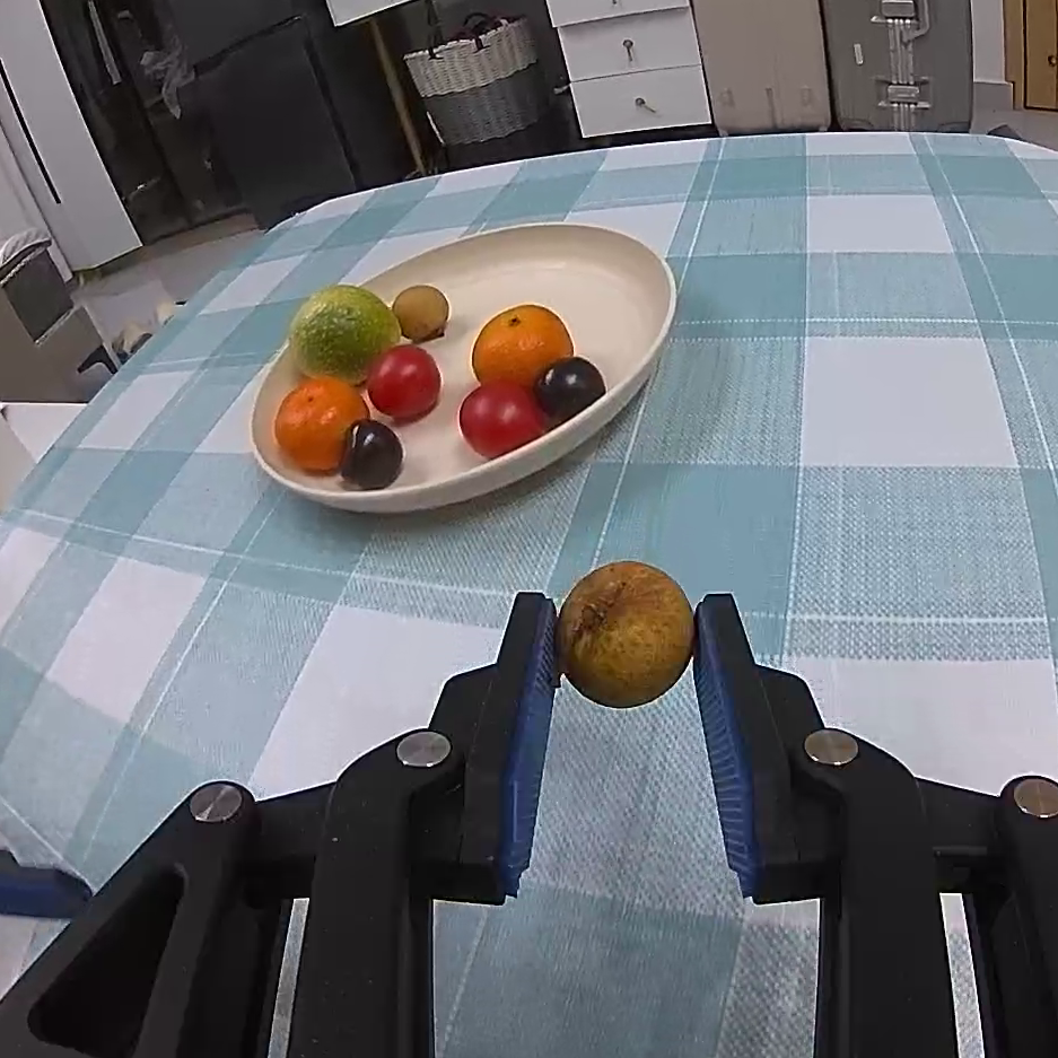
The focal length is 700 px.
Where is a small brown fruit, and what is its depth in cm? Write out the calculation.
Position in the image: (627, 635)
Endpoints: (625, 560), (625, 708)
Apparent size = 708 - 560 = 148 px
Actual size ≈ 2.6 cm
Distance from the camera = focal length × actual size / apparent size = 700 × 2.6 / 148 = 12.3 cm
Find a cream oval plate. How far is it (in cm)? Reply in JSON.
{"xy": [647, 268], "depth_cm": 31.4}
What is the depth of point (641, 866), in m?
0.148
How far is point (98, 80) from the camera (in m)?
2.001
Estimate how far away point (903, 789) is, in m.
0.069
